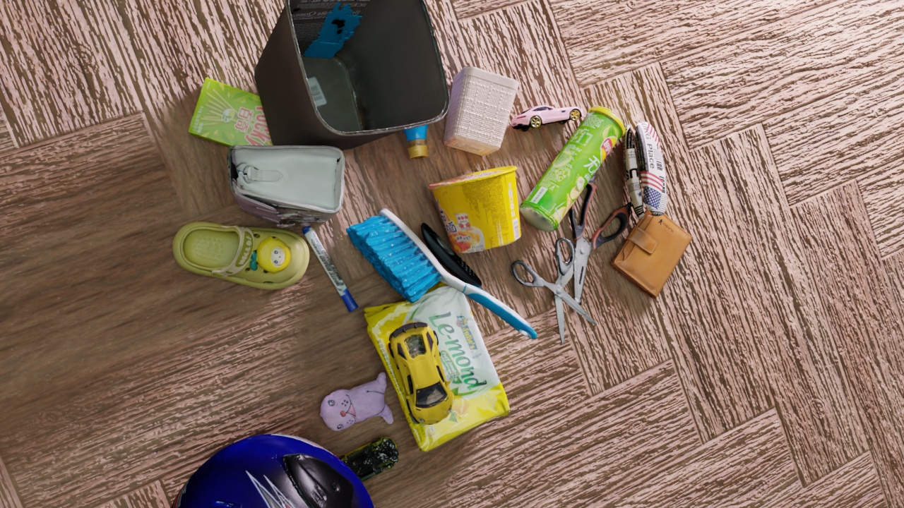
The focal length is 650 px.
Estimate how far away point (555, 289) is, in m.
1.063
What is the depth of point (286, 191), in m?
0.835
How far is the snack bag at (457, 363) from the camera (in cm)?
99.7
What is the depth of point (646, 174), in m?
1.043
